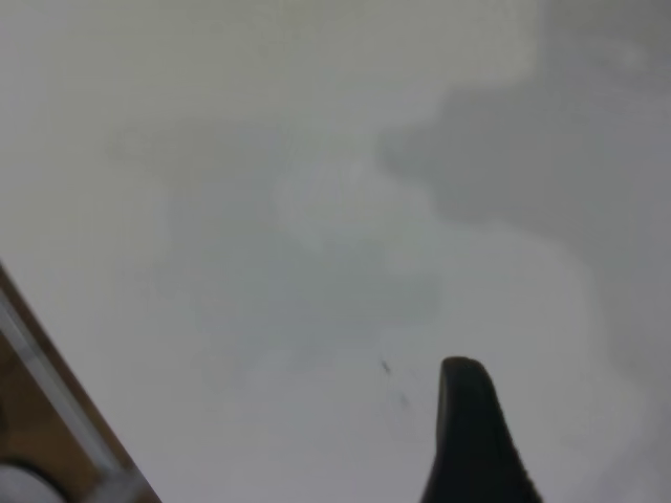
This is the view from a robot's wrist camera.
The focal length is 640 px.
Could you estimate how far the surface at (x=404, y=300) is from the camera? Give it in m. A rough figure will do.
0.32 metres
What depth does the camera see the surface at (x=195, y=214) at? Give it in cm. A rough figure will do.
34 centimetres
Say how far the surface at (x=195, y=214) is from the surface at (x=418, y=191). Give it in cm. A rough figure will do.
12 centimetres
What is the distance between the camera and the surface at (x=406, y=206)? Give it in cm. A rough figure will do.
30 centimetres
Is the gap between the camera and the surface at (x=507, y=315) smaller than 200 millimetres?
no
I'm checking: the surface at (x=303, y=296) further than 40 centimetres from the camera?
no
